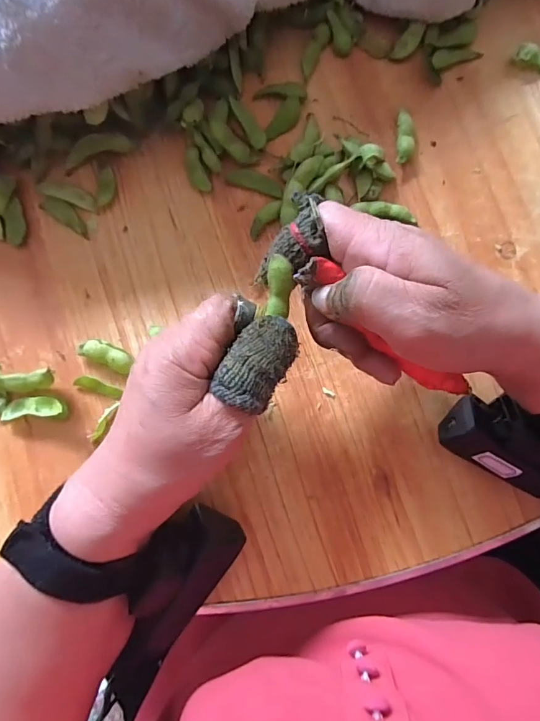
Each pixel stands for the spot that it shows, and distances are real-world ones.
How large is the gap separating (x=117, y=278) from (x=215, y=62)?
0.158 meters

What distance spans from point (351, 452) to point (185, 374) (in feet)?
0.433

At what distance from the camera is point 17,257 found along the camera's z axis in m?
0.286

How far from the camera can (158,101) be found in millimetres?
279

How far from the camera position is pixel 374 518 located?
0.267 metres

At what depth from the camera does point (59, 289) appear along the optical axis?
11.17 inches

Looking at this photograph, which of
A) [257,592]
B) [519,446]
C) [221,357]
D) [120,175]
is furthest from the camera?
[120,175]

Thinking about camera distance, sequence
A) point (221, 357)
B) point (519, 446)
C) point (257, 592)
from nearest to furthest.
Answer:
point (221, 357) → point (519, 446) → point (257, 592)

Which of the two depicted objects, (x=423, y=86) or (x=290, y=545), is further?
(x=423, y=86)

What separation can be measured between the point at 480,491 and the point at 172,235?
0.265 m

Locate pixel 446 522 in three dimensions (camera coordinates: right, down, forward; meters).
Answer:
(0.114, 0.104, 0.266)

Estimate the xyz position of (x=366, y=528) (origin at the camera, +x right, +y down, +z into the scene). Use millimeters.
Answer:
(62, 107, 267)

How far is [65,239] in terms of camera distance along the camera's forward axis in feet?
0.938

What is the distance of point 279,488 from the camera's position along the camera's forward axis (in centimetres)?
27.0

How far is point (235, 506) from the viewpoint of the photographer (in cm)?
26.9

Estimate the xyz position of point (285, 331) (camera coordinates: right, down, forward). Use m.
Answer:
(0.008, -0.014, 0.199)

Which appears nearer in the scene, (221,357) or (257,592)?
(221,357)

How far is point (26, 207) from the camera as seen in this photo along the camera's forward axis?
0.288 meters

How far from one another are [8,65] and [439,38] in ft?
0.908

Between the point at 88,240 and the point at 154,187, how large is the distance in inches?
2.22

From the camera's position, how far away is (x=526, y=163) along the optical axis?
28.8 centimetres

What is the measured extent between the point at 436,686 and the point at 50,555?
0.598ft
